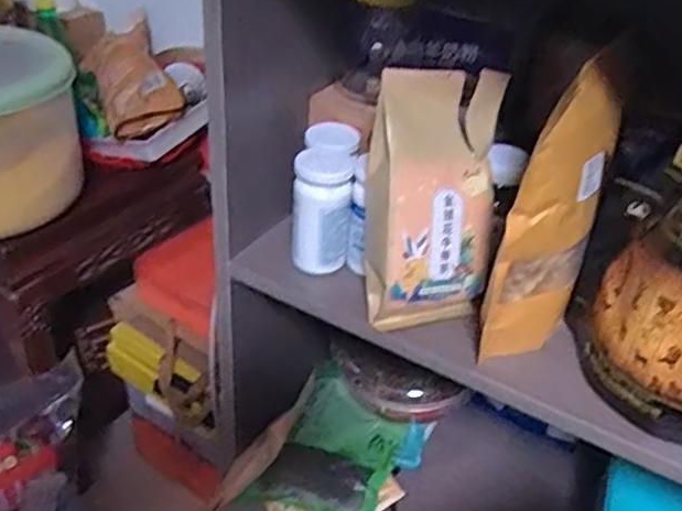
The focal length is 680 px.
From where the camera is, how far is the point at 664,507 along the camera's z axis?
64.2cm

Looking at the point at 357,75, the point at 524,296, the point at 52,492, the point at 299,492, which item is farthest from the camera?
the point at 52,492

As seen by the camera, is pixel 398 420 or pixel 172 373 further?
pixel 172 373

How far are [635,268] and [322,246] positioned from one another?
256 millimetres

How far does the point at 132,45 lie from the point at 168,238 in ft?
1.04

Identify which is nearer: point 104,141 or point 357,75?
point 357,75

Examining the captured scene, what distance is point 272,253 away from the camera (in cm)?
64.2

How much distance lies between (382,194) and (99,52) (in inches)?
32.06

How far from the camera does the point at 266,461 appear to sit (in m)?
0.77

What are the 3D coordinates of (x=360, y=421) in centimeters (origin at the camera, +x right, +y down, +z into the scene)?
(2.4, 20.0, 82.2)

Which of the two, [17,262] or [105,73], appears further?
[105,73]

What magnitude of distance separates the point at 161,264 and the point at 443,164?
71.9 centimetres

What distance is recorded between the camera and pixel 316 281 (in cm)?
64.4

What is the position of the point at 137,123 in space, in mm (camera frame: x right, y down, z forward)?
(-309, -200, 1048)

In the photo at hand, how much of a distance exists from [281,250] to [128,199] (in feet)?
1.69

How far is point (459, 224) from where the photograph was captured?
0.54m

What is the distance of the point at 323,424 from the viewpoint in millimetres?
829

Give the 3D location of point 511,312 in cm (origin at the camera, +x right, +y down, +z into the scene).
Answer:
(13.1, 4.4, 52.0)

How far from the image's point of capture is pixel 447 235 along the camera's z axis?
21.36 inches

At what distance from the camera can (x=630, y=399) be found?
49.9cm

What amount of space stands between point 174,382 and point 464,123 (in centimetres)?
72.0

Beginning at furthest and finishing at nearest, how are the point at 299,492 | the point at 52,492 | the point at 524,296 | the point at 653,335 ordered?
the point at 52,492 > the point at 299,492 > the point at 524,296 > the point at 653,335

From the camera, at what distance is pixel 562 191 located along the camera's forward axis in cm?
46.4
